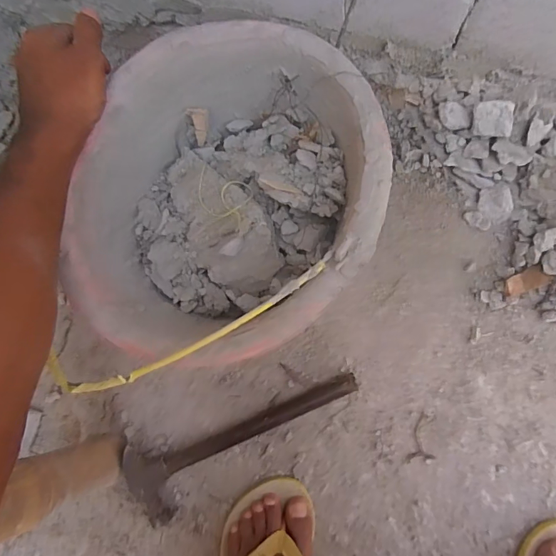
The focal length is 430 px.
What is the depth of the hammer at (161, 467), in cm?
50.0
